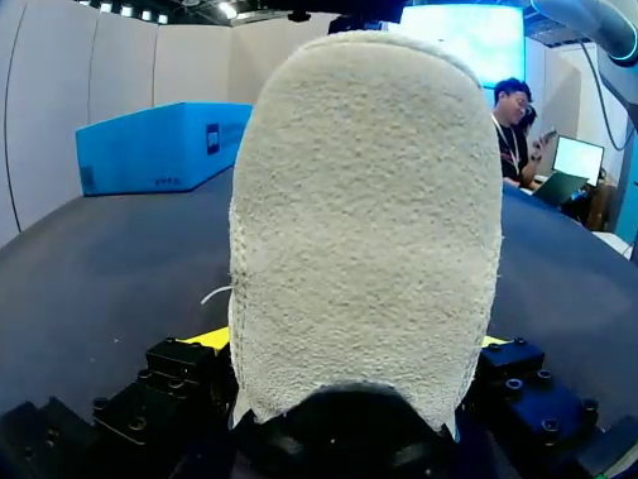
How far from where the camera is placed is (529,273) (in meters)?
0.182

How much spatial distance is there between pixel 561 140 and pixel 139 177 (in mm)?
2938

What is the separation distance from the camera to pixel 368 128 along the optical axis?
0.163 ft

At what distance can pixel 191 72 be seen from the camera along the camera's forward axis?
1.967 meters

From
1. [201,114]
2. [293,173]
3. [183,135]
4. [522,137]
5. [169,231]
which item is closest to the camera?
[293,173]

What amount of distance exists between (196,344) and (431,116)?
9.1 cm

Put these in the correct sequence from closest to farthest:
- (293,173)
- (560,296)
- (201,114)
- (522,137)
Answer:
(293,173) < (560,296) < (201,114) < (522,137)

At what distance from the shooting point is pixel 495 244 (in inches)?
2.08

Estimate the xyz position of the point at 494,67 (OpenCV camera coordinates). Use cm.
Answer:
(113.5, -114.0, 120.8)

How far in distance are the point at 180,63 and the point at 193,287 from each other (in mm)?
2664

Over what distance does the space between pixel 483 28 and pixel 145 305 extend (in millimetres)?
2098

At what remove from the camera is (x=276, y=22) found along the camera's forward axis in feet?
6.217

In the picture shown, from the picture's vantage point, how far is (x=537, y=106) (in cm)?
157.4

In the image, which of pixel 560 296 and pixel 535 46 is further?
pixel 535 46

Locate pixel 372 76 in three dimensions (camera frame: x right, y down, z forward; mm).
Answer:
(10, -34, 47)

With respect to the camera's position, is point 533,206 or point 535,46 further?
point 535,46

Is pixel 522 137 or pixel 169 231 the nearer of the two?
pixel 169 231

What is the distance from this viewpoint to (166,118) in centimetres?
33.1

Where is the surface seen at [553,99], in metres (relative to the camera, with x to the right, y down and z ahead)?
(2.136, -1.290, 1.477)

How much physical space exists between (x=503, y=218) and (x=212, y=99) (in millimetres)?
2687

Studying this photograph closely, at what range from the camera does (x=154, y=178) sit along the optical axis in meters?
0.378

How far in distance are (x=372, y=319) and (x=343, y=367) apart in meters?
0.014

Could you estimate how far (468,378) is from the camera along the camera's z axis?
0.059 meters
